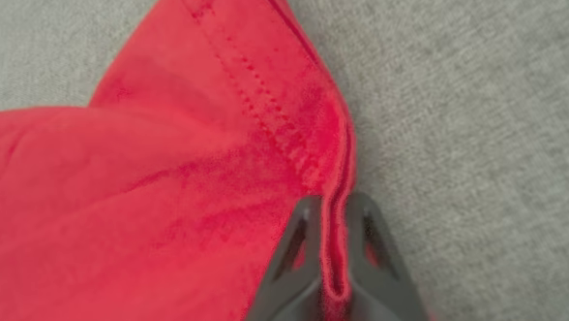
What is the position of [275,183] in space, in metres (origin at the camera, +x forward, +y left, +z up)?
(0.100, 0.002, -0.005)

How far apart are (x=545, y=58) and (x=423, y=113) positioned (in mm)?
22

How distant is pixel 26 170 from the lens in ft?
0.419

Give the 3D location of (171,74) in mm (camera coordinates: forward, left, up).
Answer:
(115, 26, 20)

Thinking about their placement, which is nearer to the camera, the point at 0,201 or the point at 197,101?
the point at 197,101

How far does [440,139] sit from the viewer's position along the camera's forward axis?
0.085m

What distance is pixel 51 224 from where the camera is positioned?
124 mm

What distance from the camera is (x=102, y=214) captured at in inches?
4.57

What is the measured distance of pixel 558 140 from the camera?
0.074 meters

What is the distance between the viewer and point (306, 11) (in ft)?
0.371

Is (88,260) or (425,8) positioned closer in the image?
(425,8)

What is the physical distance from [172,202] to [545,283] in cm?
7.6

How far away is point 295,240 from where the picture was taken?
0.285ft

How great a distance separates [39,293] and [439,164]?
0.102 metres

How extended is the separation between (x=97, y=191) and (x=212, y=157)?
0.111ft

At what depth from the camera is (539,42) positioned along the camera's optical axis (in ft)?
0.262

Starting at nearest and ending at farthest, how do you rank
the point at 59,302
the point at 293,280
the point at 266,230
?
the point at 293,280 → the point at 266,230 → the point at 59,302

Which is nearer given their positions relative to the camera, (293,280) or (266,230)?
(293,280)

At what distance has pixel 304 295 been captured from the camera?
0.074 meters

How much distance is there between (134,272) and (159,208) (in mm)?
16

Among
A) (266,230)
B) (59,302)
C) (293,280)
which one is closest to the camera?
(293,280)

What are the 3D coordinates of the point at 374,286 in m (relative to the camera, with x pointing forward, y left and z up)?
(0.072, -0.014, -0.019)
